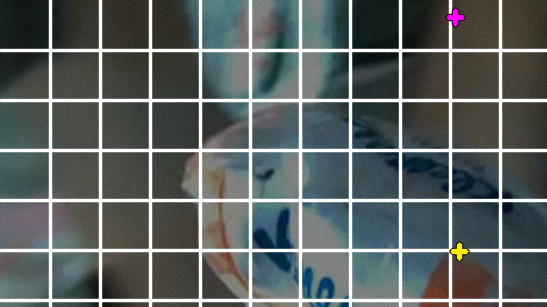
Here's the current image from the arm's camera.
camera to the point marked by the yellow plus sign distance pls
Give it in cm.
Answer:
It's 6.9 cm away.
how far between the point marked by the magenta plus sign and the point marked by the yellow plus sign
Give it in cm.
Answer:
~5.9 cm
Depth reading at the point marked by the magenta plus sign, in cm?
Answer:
I'd estimate 11.5 cm.
